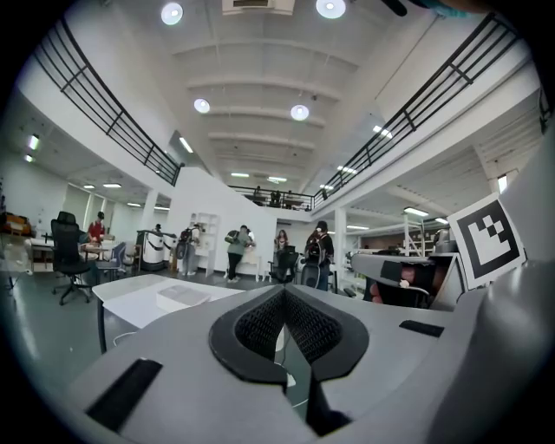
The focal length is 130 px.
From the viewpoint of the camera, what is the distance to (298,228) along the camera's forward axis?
21.516 ft

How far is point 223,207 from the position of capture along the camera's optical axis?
4.086m

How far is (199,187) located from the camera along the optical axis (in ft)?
13.335

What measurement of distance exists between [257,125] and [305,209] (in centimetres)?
456.8

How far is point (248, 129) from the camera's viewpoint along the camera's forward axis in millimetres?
5265

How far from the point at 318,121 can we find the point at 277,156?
294.3cm

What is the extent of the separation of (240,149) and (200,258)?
18.765ft

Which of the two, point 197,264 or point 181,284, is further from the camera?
point 197,264

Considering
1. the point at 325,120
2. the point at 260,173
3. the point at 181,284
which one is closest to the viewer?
the point at 181,284

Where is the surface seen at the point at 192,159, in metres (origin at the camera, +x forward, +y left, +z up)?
(6.268, 5.066, 3.565)

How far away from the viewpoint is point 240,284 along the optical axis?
3.087 metres

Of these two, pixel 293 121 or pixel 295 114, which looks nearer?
pixel 295 114

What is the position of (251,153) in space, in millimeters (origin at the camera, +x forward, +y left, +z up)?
(6731, 1646, 3751)

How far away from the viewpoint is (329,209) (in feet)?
13.900

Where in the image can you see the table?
[130, 296]

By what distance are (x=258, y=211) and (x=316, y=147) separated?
4456 mm

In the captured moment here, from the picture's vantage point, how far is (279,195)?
20.374 feet

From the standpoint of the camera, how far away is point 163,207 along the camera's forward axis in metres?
5.134
